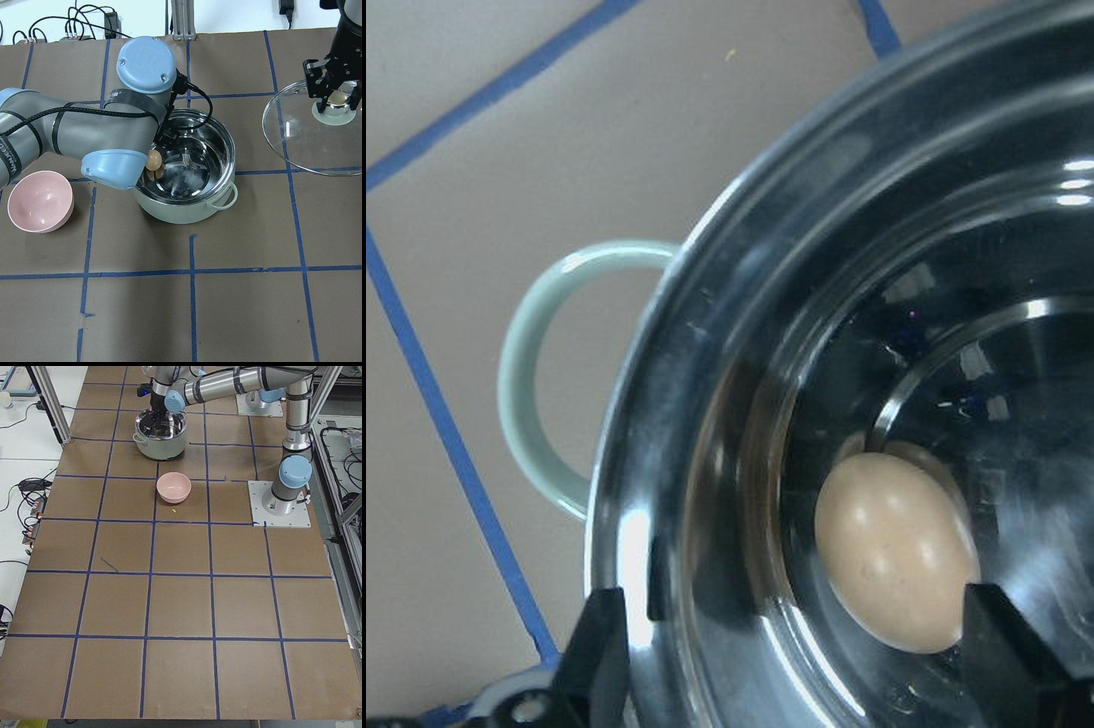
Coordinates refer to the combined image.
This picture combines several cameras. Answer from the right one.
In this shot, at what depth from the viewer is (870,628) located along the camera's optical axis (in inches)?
8.45

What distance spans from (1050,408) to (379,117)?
1.073 feet

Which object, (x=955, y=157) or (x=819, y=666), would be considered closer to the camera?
(x=955, y=157)

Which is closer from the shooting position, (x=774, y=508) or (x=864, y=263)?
(x=864, y=263)

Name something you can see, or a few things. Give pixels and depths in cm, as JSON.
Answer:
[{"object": "egg", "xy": [895, 552], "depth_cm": 20.9}]

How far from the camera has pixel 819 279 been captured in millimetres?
178

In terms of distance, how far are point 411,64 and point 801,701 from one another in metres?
0.325

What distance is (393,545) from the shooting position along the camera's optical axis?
13.55 inches

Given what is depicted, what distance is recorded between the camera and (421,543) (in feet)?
1.115

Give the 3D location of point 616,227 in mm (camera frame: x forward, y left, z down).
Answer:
(309, 50, -60)

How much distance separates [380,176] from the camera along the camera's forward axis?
34.3cm

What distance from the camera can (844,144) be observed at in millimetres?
152

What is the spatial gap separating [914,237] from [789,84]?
0.133 metres

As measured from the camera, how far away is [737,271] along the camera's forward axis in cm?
16.1

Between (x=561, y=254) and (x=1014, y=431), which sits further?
(x=561, y=254)

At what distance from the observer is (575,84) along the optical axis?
1.025 feet

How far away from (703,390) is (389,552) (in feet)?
0.829

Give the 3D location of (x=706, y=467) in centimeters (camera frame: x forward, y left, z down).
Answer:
(17.9, 0.6, 2.6)
